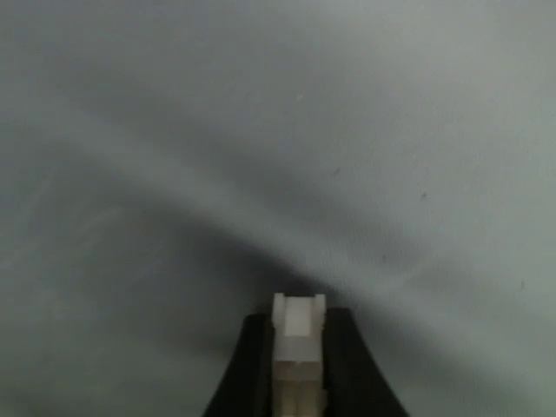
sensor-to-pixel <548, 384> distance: 135 mm.
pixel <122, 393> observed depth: 139 mm.
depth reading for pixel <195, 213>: 121 mm.
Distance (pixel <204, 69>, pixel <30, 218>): 54 mm.
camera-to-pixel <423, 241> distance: 123 mm.
